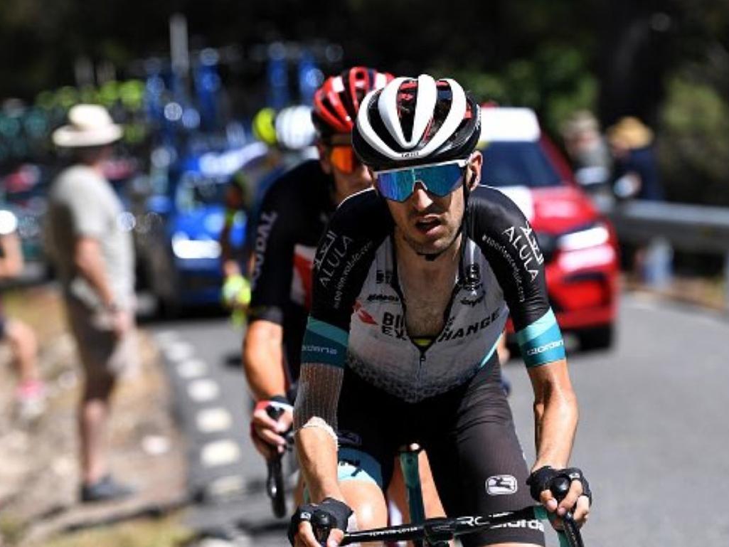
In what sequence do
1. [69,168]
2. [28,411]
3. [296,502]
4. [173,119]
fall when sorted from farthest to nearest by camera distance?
1. [173,119]
2. [28,411]
3. [69,168]
4. [296,502]

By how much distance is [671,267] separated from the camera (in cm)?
4270

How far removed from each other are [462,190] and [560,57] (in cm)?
5034

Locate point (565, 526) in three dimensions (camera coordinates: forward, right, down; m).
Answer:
(8.28, 0.47, 0.59)

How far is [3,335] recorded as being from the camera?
29.8 m

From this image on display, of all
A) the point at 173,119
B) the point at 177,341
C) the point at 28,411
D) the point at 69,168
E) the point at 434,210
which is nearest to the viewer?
the point at 434,210

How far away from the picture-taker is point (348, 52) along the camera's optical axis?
73561 millimetres

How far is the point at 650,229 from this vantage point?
3754cm

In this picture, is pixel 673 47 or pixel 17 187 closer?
pixel 673 47

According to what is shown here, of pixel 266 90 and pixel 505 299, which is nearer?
pixel 505 299

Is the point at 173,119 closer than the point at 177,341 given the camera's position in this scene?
No

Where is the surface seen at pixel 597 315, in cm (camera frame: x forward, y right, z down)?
(2680, 177, 32)

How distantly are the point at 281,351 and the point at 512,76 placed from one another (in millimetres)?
47697

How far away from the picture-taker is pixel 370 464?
32.1 ft

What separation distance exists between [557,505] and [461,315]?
1466mm

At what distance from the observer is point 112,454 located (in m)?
23.9

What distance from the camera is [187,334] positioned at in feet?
121

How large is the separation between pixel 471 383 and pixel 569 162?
4431 centimetres

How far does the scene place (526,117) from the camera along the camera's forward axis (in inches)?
1114

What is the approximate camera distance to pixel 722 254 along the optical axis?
142 ft

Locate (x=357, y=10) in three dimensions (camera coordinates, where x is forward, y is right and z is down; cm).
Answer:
(7075, -14, -527)

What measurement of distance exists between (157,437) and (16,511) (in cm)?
284

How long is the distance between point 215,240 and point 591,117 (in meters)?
21.4
